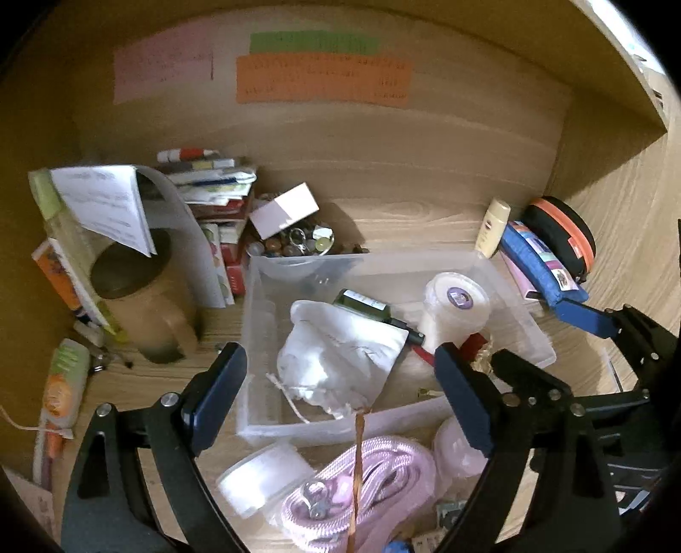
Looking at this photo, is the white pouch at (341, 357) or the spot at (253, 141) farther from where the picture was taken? the spot at (253, 141)
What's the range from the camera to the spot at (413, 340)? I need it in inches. about 9.4in
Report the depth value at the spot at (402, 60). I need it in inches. about 9.0in
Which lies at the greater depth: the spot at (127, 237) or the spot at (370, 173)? the spot at (370, 173)
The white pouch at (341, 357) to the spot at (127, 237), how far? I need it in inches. about 7.4in
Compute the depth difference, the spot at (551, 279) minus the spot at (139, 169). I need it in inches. about 6.3in
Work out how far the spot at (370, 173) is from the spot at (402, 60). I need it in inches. about 6.4in
